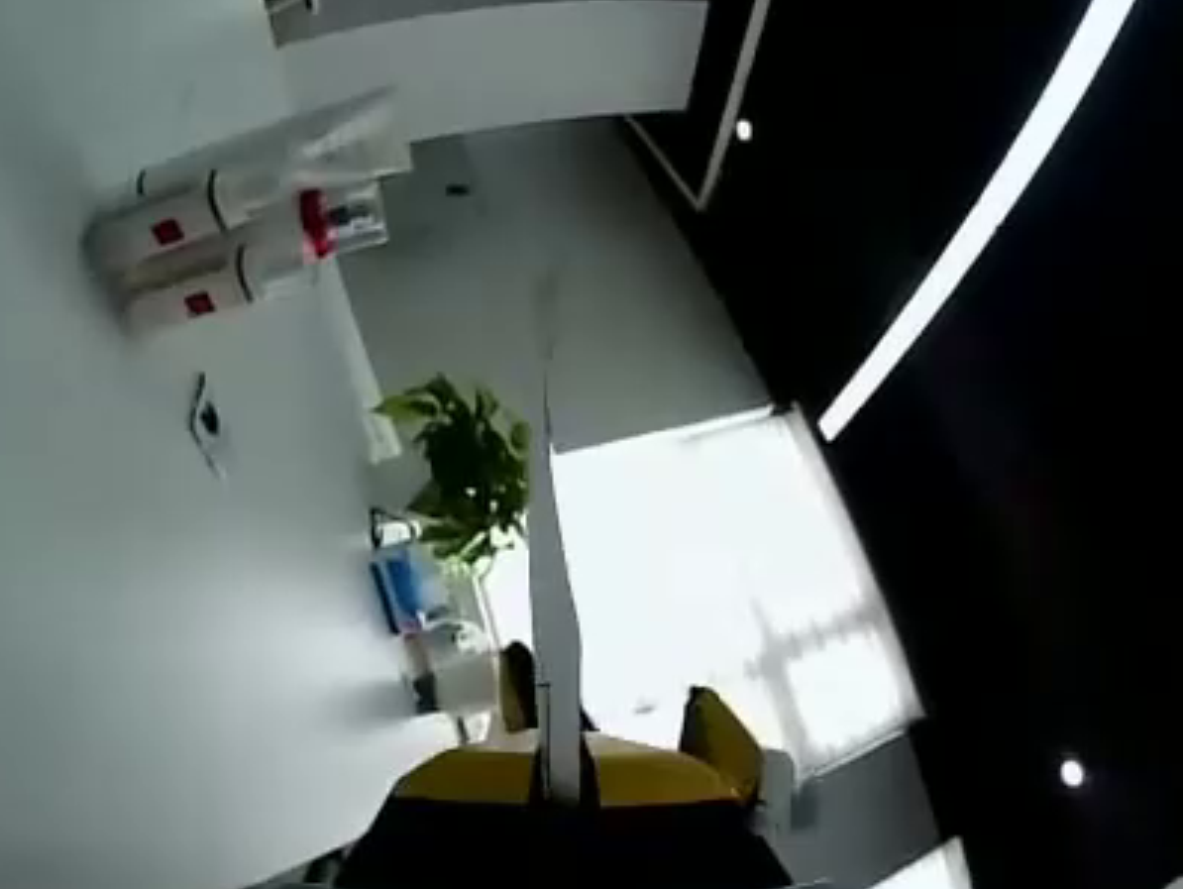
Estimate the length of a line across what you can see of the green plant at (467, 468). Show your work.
True span ≈ 39.0 cm
Endpoints: (439, 374), (493, 554)
Apparent span = √((493 - 439)² + (554 - 374)²) = 188 px
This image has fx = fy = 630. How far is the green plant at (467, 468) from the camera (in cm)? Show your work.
Distance = focal length · true span / apparent span = 630 · 39.0 / 188 = 130.7 cm
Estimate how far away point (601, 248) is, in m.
3.334
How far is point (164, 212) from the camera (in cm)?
25.6
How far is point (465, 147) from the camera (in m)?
3.506
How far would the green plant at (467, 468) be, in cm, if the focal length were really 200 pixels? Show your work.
Distance = focal length · true span / apparent span = 200 · 39.0 / 188 = 41.5 cm
